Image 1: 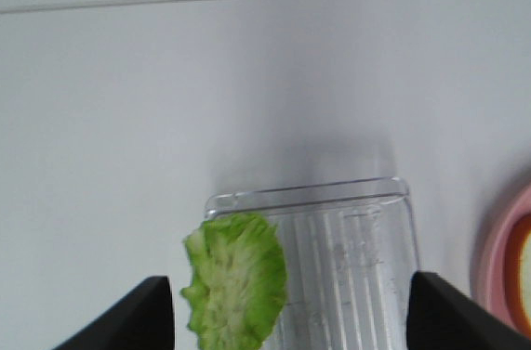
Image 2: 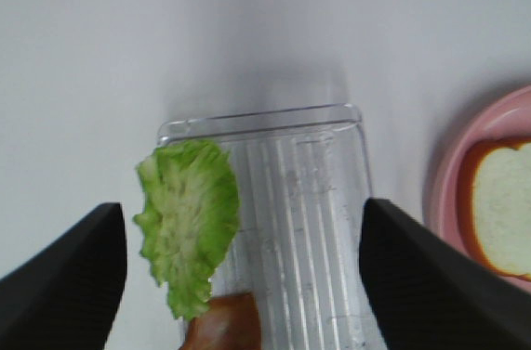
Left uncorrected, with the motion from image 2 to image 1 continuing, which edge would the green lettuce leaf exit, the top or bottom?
Bottom.
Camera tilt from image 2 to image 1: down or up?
Up.
